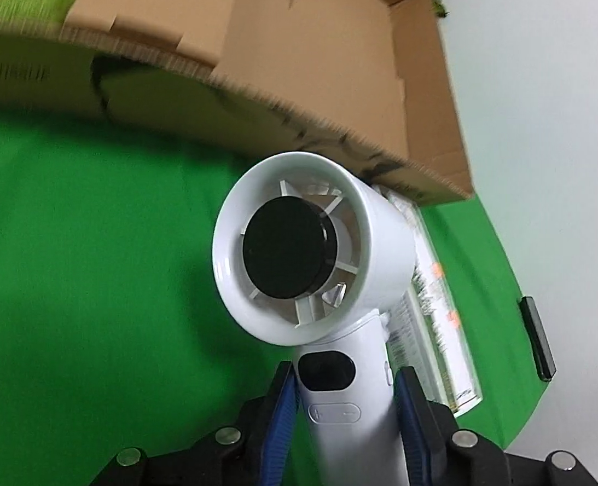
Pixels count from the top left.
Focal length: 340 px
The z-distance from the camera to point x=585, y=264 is 47 centimetres.
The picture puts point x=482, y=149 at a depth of 69 centimetres.
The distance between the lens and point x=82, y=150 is 14 centimetres.
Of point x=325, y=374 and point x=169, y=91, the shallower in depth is point x=325, y=374.
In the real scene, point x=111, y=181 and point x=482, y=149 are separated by 78 centimetres, point to point.
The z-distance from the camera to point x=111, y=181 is 15 centimetres.
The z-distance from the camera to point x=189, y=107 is 14 centimetres.
